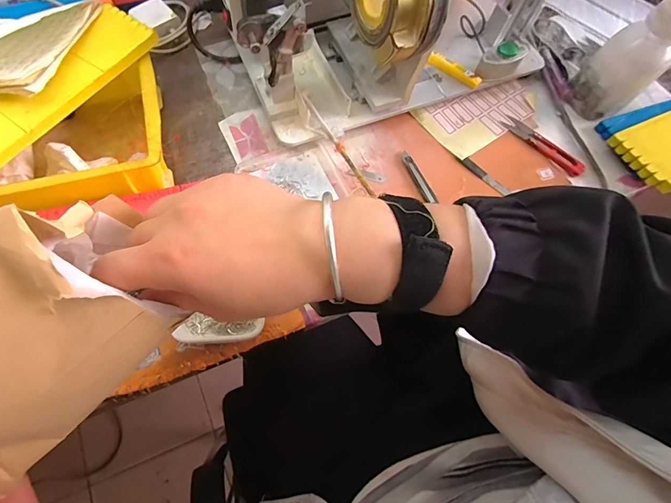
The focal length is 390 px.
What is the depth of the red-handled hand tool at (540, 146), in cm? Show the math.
Opposite edges: (506, 117), (582, 173)
Physical size across the line of sight ≈ 11.0 cm
Apparent size = √((582 − 506)² + (173 − 117)²) = 94 px
Depth = focal length × physical size ÷ apparent size = 390 × 11.0 ÷ 94 = 45.6 cm
